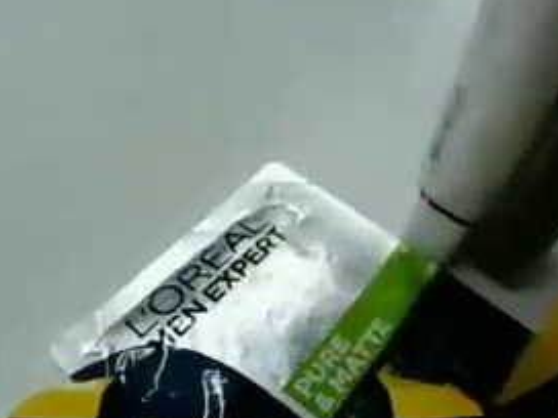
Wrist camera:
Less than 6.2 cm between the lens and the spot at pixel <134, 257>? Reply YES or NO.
NO
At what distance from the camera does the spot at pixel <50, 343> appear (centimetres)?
Approx. 12.5 cm
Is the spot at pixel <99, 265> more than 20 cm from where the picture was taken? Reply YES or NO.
NO
